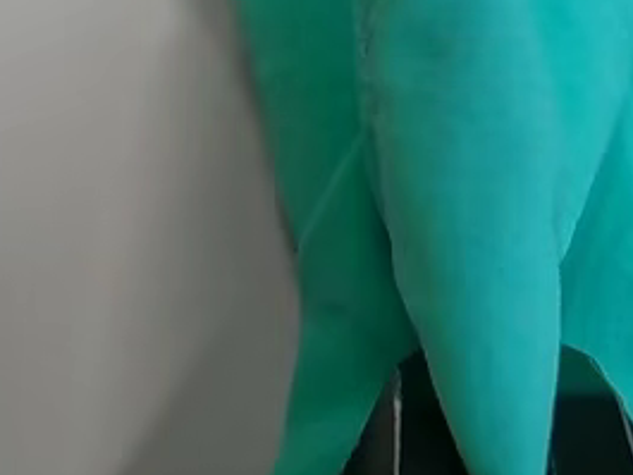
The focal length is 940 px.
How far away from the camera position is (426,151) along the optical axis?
0.08m

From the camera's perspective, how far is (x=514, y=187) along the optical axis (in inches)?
2.99

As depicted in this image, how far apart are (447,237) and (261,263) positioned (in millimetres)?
41

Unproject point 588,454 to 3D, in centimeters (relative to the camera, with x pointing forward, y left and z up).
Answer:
(6.5, -2.0, -1.6)

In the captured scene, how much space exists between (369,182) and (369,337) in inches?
0.62

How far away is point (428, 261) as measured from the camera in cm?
7.4

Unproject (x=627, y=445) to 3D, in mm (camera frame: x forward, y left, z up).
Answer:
(66, -23, -15)

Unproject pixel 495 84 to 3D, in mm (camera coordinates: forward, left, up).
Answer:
(82, -16, 13)

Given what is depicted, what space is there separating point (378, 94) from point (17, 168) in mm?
45

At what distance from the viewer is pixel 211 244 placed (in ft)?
0.36

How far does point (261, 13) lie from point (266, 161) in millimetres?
19

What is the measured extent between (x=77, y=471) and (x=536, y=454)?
0.167 ft

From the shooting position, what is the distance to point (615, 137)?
0.10 metres

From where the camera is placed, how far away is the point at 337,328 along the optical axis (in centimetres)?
9.7

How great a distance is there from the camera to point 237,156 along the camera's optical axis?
0.12 meters

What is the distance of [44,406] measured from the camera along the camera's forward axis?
9.9cm

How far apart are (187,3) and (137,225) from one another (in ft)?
0.10

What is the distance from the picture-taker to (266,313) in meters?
0.11
